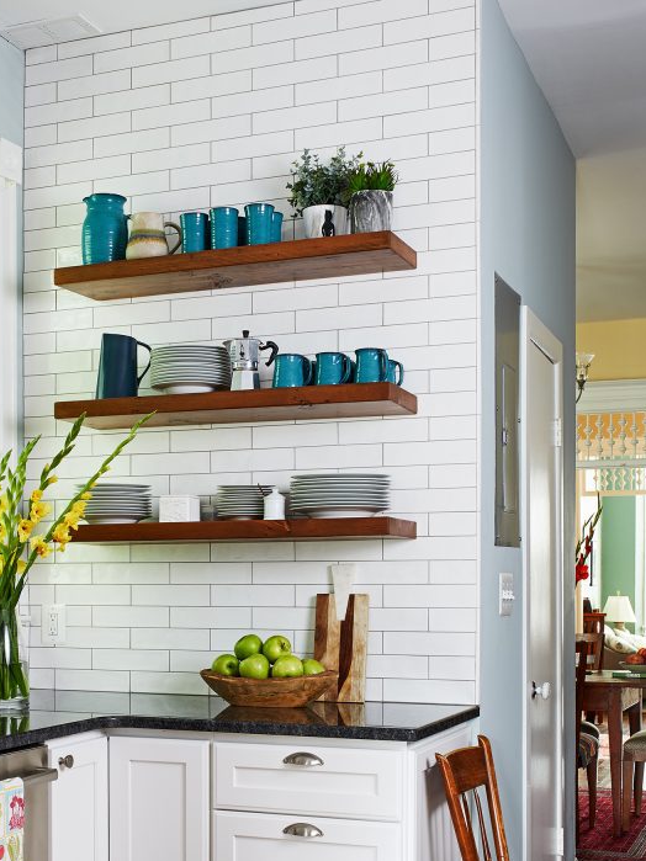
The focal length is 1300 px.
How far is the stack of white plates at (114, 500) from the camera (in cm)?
392.6
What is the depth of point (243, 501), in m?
3.77
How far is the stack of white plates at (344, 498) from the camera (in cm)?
361.1
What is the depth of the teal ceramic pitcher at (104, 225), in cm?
390.4
